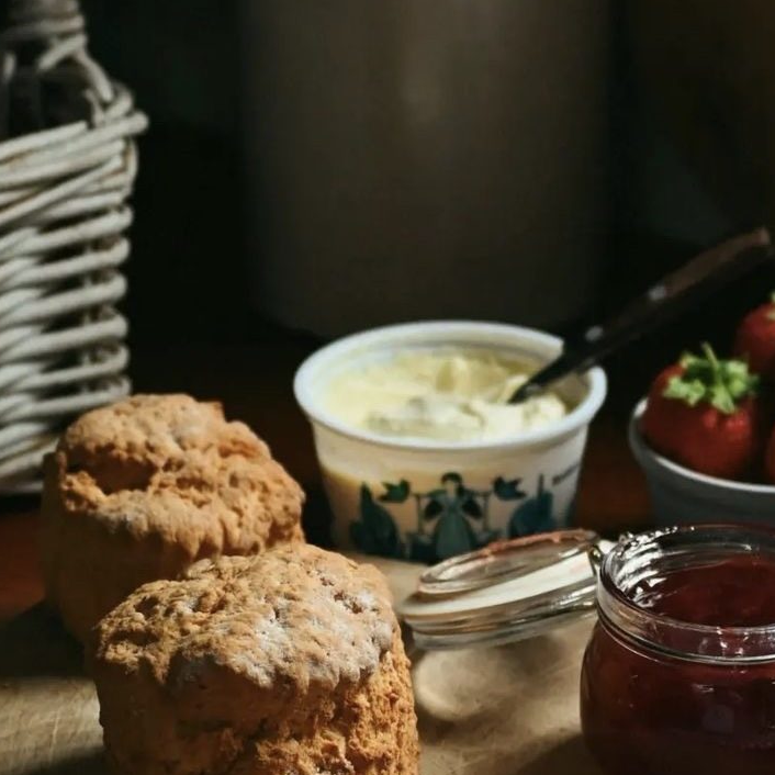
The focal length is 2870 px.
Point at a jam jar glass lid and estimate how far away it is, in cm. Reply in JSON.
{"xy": [506, 590], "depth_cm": 69.2}
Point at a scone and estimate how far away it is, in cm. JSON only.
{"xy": [256, 705], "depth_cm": 60.9}
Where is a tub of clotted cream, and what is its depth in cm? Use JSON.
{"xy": [445, 435], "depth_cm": 76.3}
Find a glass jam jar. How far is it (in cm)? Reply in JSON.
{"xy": [726, 671], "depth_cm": 63.1}
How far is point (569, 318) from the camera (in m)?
0.939
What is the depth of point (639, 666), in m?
0.640
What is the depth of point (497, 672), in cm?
69.0
